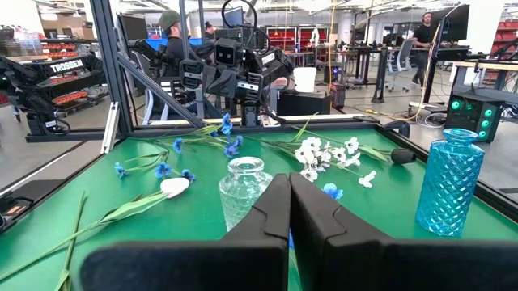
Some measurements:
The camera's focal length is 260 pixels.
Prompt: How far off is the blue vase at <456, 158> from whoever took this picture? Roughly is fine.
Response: ~0.30 meters

